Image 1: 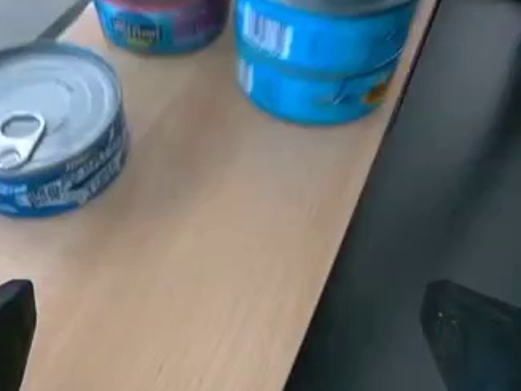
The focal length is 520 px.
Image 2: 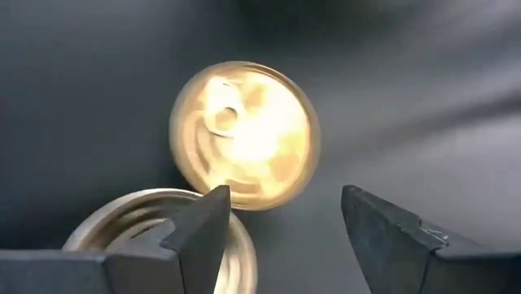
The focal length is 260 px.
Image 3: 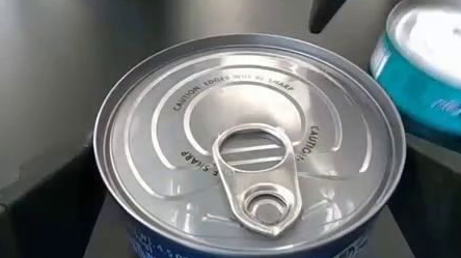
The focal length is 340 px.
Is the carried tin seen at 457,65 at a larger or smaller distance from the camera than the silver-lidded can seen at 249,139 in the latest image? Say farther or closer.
farther
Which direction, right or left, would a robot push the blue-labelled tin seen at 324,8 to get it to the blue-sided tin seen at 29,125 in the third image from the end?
left
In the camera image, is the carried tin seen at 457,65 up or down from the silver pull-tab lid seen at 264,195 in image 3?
up
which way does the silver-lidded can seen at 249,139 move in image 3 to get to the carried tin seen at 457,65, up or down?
up
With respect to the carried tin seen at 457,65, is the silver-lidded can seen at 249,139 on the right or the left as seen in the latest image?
left
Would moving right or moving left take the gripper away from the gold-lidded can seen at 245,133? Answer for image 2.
right
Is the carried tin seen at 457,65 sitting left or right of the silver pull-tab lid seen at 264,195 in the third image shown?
right
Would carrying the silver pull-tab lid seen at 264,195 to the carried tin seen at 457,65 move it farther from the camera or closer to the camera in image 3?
farther
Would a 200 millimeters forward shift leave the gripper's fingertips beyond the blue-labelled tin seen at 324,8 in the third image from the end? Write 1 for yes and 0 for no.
1
